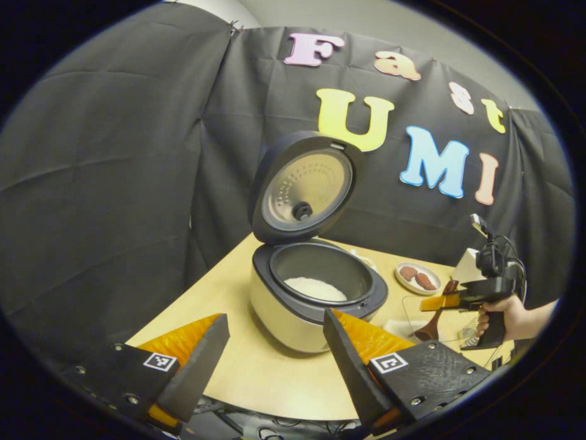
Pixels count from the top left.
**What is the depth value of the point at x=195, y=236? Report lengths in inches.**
Roughly 39 in.

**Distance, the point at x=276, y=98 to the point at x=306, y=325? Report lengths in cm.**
Roughly 93 cm in a straight line.

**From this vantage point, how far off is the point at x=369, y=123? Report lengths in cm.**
About 73 cm.

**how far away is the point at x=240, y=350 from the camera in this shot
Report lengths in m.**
That's 0.30 m.

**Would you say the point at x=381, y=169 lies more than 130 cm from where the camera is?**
no

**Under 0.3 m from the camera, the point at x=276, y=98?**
no

